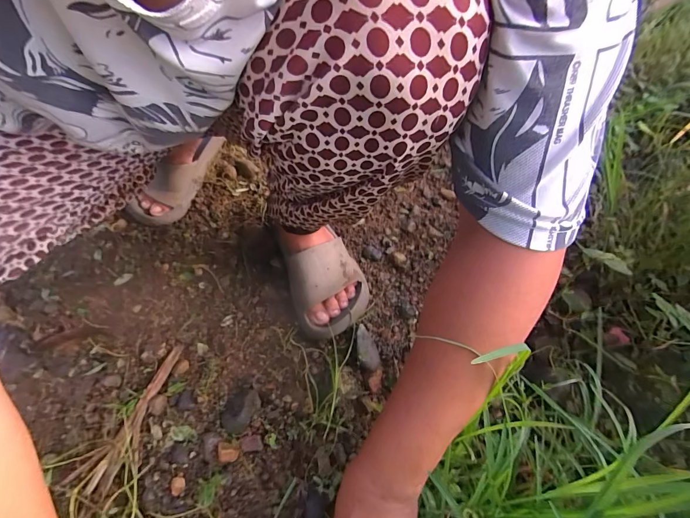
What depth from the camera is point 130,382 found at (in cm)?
46.8

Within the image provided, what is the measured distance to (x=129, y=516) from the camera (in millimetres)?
394

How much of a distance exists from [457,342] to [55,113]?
11.90 inches

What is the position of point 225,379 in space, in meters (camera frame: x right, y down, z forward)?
(-0.159, 0.160, 0.467)

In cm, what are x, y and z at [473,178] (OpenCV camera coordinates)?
(8.1, -5.0, 22.0)

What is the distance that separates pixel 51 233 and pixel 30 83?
25.5 cm

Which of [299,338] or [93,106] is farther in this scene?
[299,338]

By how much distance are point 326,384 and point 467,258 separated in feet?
0.94

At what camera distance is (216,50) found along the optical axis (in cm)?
18.6

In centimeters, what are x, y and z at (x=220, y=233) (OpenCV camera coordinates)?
(-21.7, -4.5, 61.0)

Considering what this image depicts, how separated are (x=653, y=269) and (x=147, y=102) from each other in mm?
588

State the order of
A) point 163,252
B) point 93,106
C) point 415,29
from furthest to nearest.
point 163,252, point 93,106, point 415,29

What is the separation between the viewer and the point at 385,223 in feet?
2.00

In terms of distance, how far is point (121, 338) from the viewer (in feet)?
1.64

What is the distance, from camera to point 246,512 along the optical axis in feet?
1.30

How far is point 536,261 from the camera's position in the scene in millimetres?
229

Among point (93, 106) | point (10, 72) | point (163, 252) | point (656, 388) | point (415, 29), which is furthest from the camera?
point (163, 252)

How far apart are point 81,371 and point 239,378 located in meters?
0.22

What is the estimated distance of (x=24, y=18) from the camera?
0.17 meters

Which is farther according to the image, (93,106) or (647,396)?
(647,396)

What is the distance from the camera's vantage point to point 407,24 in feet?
0.51

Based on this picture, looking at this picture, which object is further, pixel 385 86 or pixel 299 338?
pixel 299 338

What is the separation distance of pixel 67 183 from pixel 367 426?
0.43 meters
